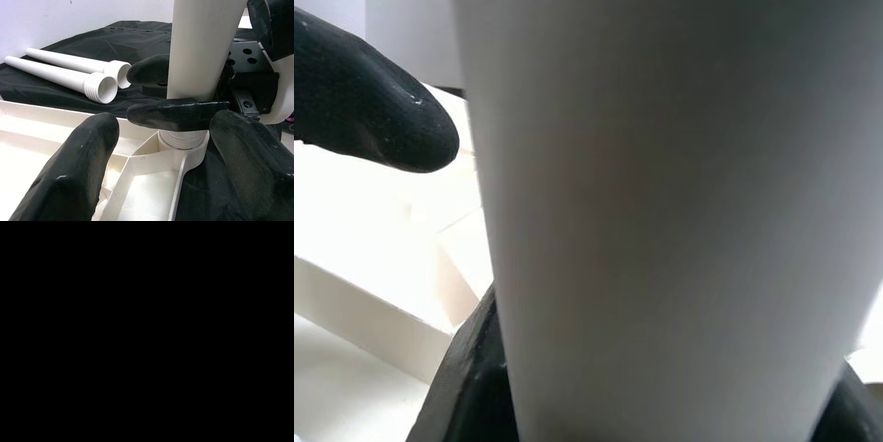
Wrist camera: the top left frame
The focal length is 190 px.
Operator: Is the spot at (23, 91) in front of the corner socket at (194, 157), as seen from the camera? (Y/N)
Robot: N
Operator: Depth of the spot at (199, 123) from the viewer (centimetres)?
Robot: 12.5 centimetres
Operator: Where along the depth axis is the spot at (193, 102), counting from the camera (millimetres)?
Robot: 122 millimetres
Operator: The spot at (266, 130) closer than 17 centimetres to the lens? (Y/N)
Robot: Y
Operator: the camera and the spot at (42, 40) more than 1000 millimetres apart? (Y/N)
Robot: N
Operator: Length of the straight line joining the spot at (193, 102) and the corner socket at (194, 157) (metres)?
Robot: 0.084 metres
